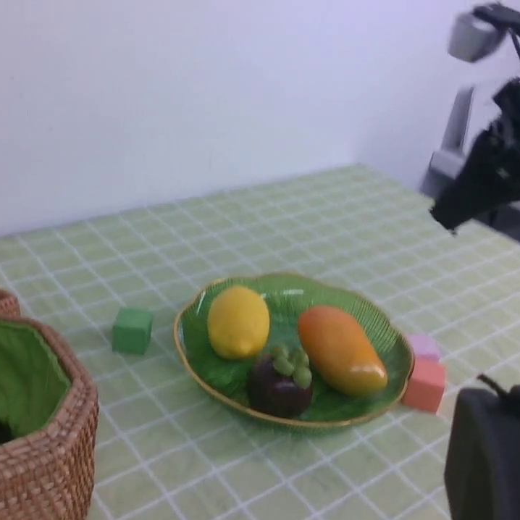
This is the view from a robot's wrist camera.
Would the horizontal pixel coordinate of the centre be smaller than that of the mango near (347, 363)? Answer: Yes
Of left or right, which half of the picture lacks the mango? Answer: Left
